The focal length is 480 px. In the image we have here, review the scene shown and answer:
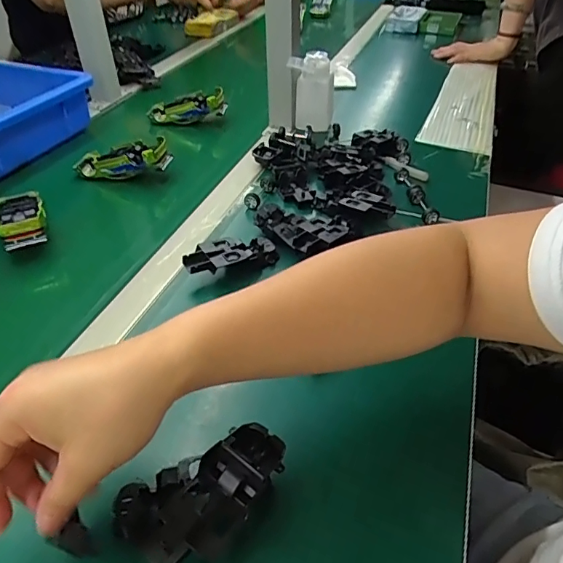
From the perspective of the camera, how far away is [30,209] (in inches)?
20.74

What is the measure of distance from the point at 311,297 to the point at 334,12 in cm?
175.6

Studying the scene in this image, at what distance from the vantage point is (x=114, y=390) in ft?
0.810

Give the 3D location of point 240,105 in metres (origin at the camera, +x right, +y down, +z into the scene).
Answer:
(-0.111, -0.476, 1.300)

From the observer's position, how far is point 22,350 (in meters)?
0.521

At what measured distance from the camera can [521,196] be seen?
1.110m

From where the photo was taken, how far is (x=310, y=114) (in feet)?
2.404

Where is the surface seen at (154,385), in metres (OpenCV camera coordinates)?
(-0.068, 0.056, 0.255)

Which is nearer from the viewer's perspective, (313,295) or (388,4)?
(313,295)

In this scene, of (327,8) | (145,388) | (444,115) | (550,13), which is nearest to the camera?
(145,388)

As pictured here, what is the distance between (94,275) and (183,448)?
300 millimetres

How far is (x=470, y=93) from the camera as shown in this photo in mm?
865

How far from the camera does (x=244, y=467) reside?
1.001ft

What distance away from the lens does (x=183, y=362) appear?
0.856ft

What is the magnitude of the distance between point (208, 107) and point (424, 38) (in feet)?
2.172

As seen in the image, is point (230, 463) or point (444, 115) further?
point (444, 115)

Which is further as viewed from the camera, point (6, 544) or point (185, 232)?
point (185, 232)

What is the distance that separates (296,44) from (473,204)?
1.067 ft

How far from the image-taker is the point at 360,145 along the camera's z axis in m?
0.669

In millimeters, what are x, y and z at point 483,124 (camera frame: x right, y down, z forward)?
(328, -256, 778)

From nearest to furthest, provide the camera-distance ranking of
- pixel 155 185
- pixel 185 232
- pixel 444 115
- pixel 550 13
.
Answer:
pixel 185 232 → pixel 155 185 → pixel 444 115 → pixel 550 13

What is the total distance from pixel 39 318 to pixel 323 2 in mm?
1112

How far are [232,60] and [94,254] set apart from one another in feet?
2.765
